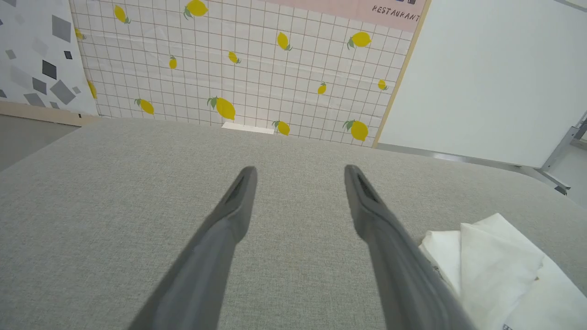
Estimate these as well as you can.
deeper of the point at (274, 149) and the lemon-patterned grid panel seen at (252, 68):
The lemon-patterned grid panel seen at (252, 68)
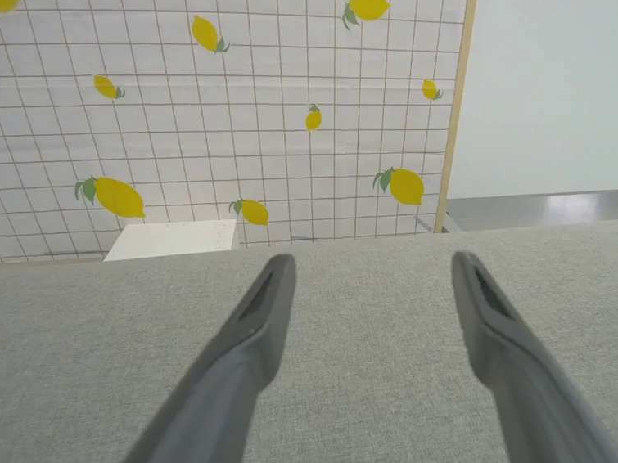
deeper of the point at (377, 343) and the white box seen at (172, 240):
The white box seen at (172, 240)
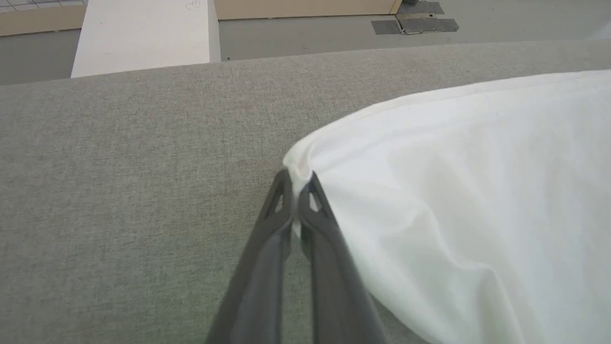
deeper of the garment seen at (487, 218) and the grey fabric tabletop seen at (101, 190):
The garment
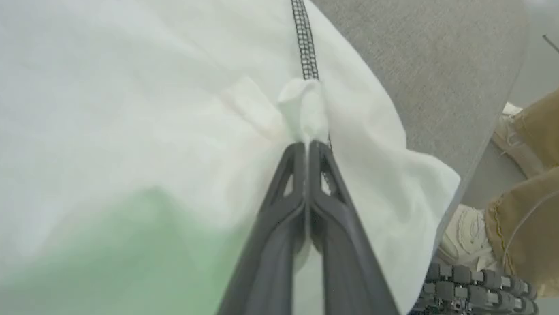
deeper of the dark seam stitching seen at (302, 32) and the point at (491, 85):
The point at (491, 85)
